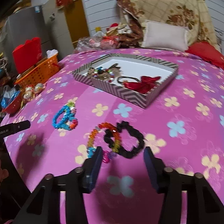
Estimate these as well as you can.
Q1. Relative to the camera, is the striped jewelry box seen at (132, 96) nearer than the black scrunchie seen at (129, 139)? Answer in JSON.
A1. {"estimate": false}

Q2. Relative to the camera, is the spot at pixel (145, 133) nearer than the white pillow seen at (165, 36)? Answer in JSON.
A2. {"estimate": true}

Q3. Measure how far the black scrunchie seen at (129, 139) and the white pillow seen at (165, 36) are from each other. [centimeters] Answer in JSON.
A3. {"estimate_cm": 95.0}

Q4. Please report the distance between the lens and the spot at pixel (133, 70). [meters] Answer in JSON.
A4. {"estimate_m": 0.356}

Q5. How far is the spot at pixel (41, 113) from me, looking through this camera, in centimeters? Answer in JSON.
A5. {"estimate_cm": 29.5}

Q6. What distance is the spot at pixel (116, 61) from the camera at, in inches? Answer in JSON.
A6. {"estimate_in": 17.8}

